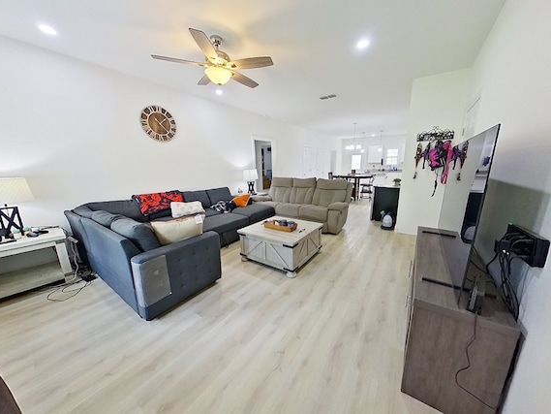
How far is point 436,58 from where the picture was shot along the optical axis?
2.48 meters

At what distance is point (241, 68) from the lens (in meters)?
2.23

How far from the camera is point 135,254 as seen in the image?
1.78 meters

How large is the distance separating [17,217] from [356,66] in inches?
174

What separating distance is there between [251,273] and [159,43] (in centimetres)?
278

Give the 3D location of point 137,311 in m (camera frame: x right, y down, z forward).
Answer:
(-1.18, 0.91, 1.88)

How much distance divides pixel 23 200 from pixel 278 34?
9.91ft

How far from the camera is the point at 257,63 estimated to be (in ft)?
7.01

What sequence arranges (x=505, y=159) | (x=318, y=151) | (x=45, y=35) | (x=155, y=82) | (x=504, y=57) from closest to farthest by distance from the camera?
(x=505, y=159)
(x=504, y=57)
(x=45, y=35)
(x=155, y=82)
(x=318, y=151)

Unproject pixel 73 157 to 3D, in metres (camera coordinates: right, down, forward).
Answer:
(-2.57, -0.64, 2.84)

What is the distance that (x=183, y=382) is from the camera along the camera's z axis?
1.32 meters

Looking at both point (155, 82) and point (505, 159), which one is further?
point (155, 82)

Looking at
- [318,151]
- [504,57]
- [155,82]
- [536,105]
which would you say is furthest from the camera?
[318,151]

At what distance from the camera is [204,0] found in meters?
1.70

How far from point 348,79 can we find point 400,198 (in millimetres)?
2214

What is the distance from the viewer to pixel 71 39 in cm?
235

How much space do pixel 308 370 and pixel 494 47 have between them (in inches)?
123

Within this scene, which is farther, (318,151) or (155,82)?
(318,151)

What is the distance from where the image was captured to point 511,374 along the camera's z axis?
32.8 inches

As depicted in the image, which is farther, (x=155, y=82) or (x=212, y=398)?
(x=155, y=82)

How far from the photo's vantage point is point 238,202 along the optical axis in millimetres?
4182

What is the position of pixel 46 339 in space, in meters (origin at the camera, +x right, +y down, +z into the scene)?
(-1.73, 1.02, 1.71)

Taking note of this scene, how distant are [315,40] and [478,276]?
2.55m
